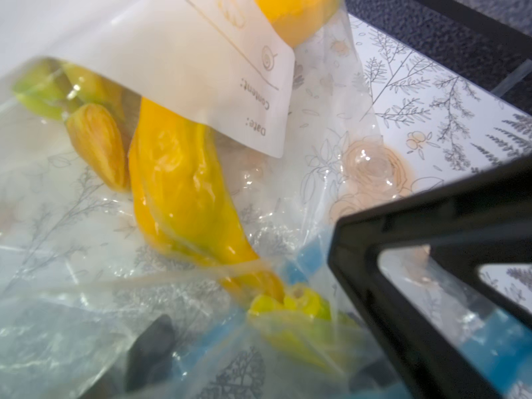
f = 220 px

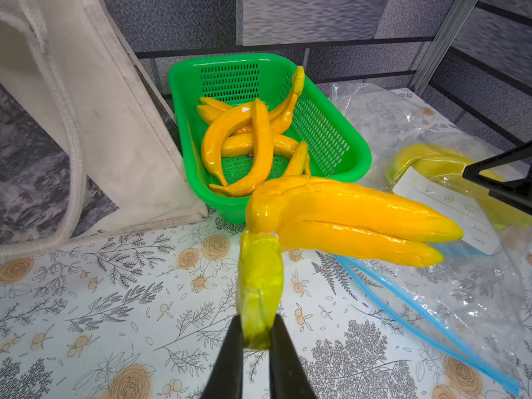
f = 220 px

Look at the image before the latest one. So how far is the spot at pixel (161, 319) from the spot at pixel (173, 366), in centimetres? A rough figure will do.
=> 2 centimetres
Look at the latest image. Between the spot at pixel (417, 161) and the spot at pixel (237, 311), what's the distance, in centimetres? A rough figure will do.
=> 40 centimetres
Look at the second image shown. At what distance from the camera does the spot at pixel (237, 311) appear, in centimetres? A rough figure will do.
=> 9 centimetres
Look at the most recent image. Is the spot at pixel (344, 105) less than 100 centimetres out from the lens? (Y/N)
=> Y
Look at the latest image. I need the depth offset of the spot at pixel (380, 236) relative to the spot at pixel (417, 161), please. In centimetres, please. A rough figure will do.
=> -23 centimetres
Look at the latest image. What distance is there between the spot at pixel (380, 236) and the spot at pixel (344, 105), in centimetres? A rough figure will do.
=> 52 centimetres
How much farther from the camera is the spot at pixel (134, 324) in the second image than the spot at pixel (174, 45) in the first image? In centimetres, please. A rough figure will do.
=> 19 centimetres
